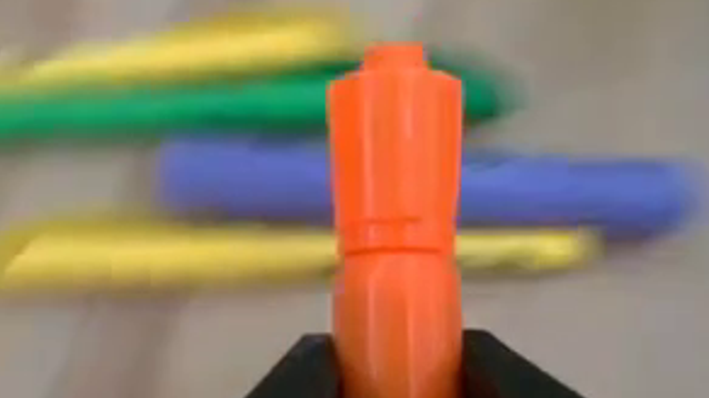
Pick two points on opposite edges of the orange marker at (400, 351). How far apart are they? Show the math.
Actual size ≈ 1.5 cm
Edges: (337, 352), (463, 351)
Size in the image = √((463 - 337)² + (352 - 351)²) = 126 px
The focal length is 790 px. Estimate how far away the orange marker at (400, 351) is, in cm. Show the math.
Depth = focal length × actual size / size in the image = 790 × 1.5 / 126 = 9.4 cm
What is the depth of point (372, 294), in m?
0.093
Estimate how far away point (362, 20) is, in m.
0.196
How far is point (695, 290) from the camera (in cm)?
18.0
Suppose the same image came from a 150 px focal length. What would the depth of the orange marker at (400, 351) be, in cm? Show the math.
Depth = focal length × actual size / size in the image = 150 × 1.5 / 126 = 1.8 cm
